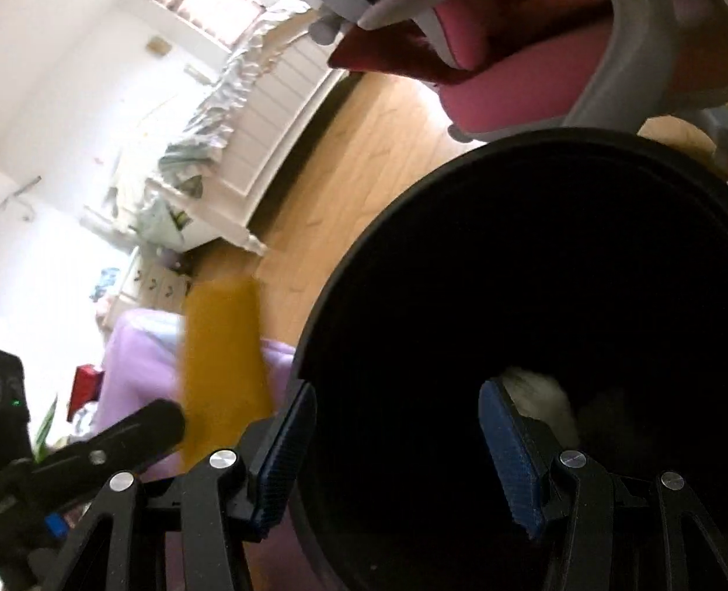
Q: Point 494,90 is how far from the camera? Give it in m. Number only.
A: 0.34
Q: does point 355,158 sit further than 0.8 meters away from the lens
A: Yes
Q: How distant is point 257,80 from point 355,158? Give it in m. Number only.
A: 0.77
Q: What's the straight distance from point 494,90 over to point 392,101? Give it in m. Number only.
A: 1.44
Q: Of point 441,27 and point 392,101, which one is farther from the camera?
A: point 392,101
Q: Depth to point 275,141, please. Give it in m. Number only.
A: 1.77
